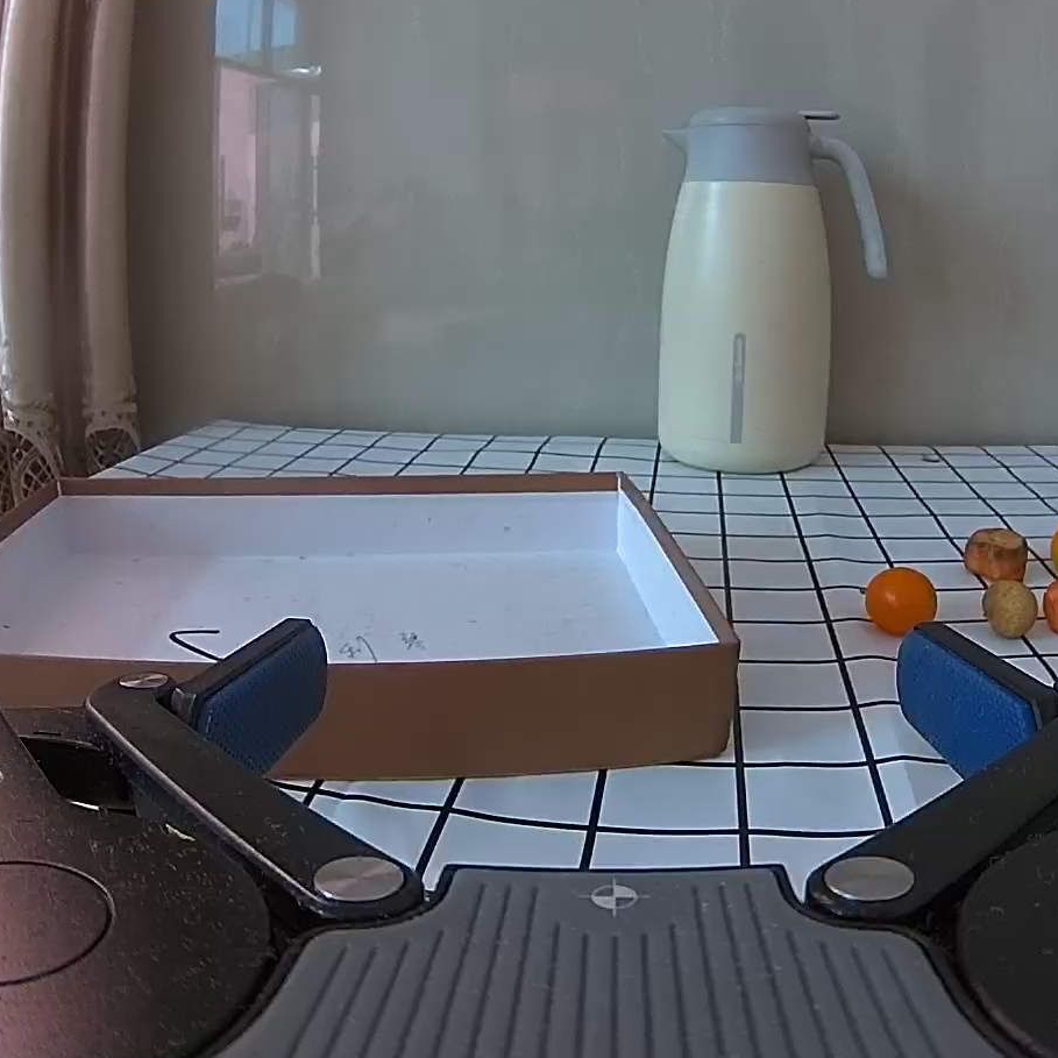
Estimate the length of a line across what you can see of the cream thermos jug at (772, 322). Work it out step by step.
Real size ~ 27.3 cm
Opposite edges: (766, 472), (781, 112)
Apparent size = sqrt((781 - 766)**2 + (472 - 112)**2) = 360 px
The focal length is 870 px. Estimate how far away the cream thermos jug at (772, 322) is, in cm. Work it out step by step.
Distance from the camera = focal length * real size / apparent size = 870 * 27.3 / 360 = 66.0 cm
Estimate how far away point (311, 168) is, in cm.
76.5
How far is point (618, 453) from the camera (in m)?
0.709
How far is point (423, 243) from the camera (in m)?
0.770
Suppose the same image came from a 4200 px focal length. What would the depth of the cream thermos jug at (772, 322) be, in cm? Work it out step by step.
Distance from the camera = focal length * real size / apparent size = 4200 * 27.3 / 360 = 318.5 cm
